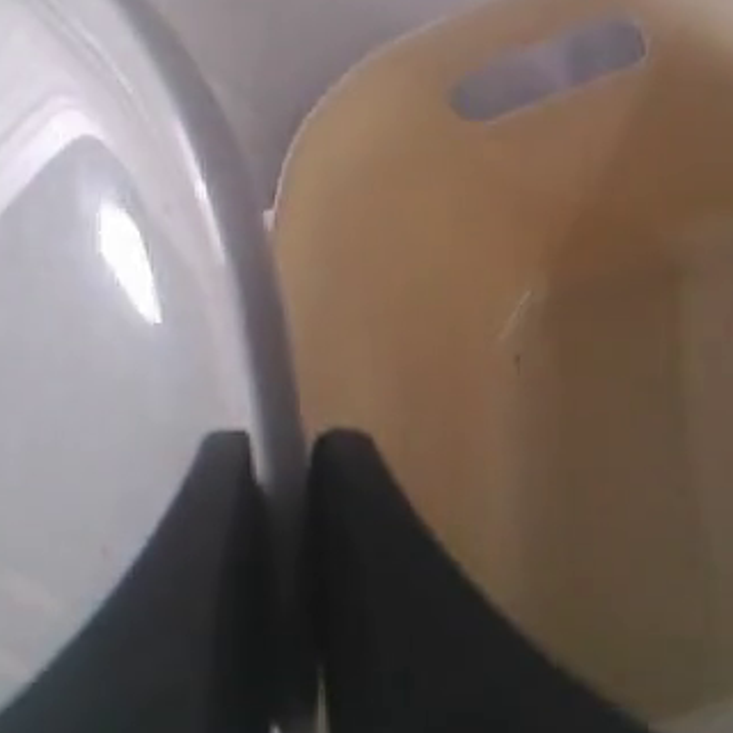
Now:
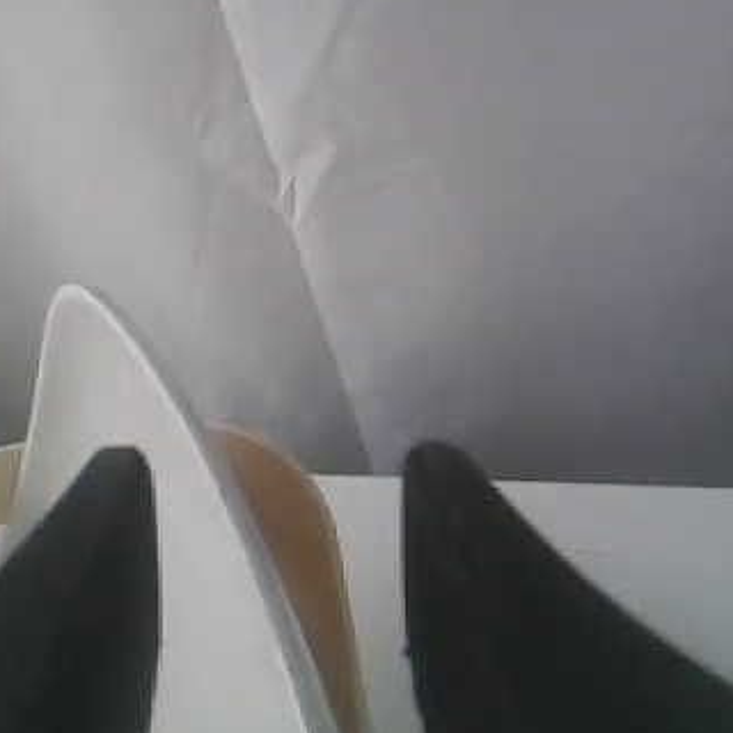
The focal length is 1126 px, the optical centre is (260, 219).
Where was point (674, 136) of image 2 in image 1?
out of view
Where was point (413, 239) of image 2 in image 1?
out of view
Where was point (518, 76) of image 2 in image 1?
out of view
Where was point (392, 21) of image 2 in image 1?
out of view
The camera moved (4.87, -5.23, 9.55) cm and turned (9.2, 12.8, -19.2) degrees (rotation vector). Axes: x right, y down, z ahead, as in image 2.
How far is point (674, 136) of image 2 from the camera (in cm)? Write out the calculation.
Same point in image 1: out of view, so can't triangulate
Depth by eye ≈ 45.8 cm
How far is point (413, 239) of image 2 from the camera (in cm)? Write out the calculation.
Same point in image 1: out of view, so can't triangulate
Depth by eye ≈ 50.3 cm
